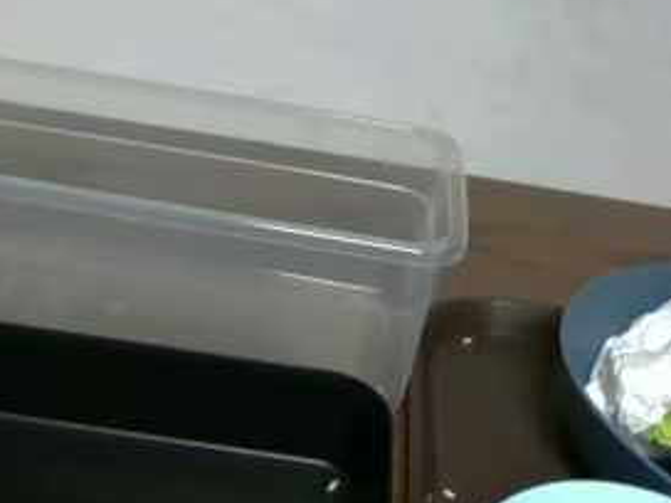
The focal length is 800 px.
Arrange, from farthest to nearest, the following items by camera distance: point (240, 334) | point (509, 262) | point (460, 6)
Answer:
1. point (460, 6)
2. point (509, 262)
3. point (240, 334)

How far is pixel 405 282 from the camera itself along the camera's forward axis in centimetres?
31.3

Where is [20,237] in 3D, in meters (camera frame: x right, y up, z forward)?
(-0.126, 0.005, 0.322)

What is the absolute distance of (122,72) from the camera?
617mm

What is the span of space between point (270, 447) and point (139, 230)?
0.344 ft

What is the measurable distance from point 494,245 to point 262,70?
0.723ft

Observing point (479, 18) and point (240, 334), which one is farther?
point (479, 18)

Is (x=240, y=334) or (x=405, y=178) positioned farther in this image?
(x=405, y=178)

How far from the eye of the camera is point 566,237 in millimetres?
555

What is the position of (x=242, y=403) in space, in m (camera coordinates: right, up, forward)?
(-0.038, -0.062, 0.325)

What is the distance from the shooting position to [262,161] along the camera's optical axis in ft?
1.410

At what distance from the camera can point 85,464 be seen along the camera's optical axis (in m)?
0.315

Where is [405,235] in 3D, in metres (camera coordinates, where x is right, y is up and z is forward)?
(0.038, 0.008, 0.428)

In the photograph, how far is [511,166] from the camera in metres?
0.622

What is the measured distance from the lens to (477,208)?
1.891ft

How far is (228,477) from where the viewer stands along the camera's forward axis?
31.9cm

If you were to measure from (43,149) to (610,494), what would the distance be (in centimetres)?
33.7

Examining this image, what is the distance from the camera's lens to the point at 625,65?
578mm

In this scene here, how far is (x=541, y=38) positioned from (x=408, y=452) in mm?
353

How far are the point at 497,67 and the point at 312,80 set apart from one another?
0.447 feet

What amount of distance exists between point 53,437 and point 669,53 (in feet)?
1.577

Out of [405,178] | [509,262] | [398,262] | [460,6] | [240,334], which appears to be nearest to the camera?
[398,262]

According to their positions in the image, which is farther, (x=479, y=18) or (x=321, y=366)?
(x=479, y=18)
